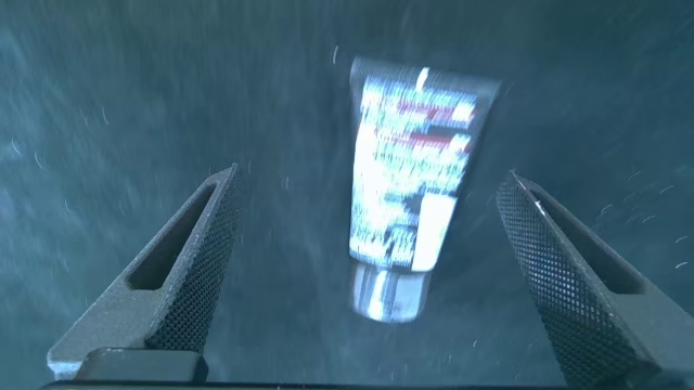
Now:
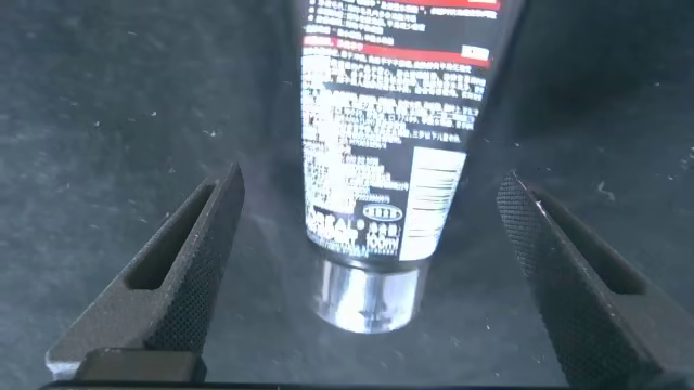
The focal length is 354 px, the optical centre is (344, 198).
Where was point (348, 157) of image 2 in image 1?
[382, 200]
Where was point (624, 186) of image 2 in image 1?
hidden
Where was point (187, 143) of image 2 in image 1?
[266, 188]
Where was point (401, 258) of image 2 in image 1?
[413, 269]
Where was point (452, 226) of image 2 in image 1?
[448, 256]
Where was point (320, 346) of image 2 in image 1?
[342, 357]
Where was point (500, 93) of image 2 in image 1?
[478, 162]
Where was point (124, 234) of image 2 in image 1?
hidden
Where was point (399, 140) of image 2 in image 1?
[414, 189]
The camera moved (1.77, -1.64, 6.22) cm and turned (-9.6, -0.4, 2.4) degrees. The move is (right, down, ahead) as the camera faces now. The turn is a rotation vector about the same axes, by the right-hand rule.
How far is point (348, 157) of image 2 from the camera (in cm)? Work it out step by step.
Same point in image 1: (382, 200)
Lens distortion: small
With the camera's turn undone = (382, 200) rotated by (9.6, 0.4, -2.4) degrees = (384, 138)
Parallax in x = 384 − 348 = 36 px
Pixels from centre = 384 − 344 = 40 px
Depth = (focal length × move right − pixels from centre × move ahead) / parallax = (354 × 1.77 − 40 × 6.22) / 36 = (626.58 − 248.8) / 36 = 377.78 / 36 = 10.5 cm
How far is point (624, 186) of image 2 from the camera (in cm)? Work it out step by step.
Same point in image 1: hidden, so can't triangulate
Depth by eye ≈ 14.5 cm
